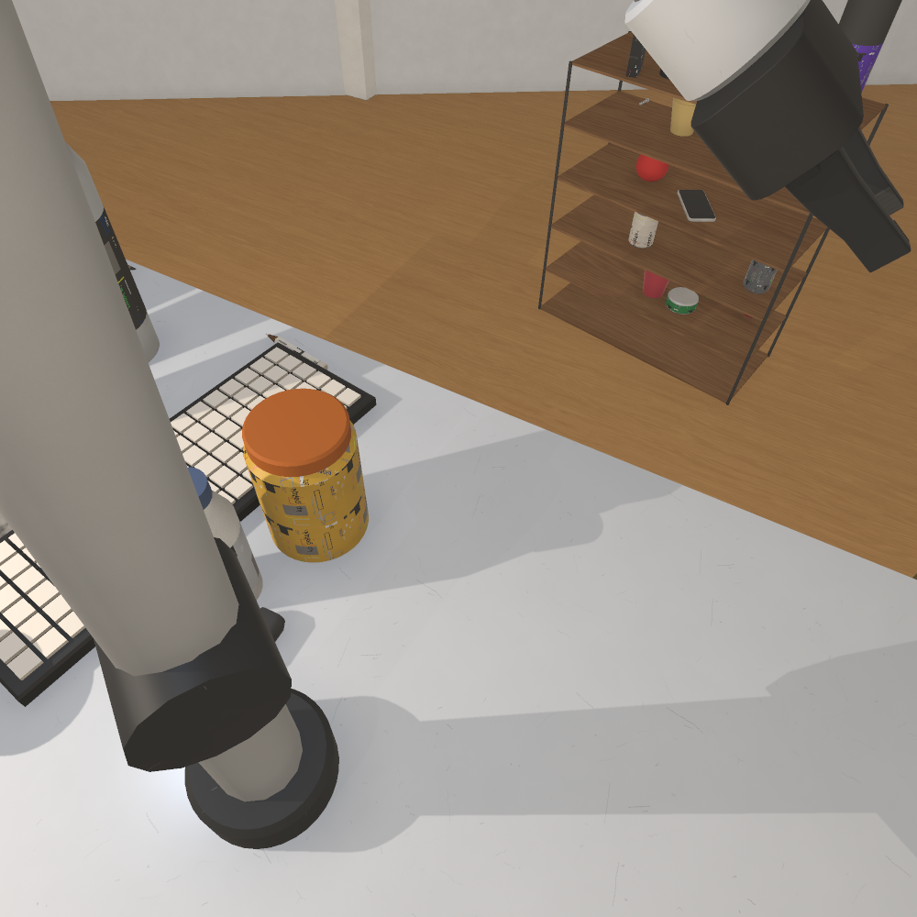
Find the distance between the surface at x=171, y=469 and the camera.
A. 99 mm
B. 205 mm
B
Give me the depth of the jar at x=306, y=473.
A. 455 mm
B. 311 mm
A
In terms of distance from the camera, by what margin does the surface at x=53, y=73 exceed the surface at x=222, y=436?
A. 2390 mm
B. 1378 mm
A
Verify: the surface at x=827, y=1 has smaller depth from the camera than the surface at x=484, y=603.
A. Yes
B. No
B
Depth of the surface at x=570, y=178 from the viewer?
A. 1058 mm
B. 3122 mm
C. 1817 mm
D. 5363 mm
C
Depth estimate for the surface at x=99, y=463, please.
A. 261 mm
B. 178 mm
B
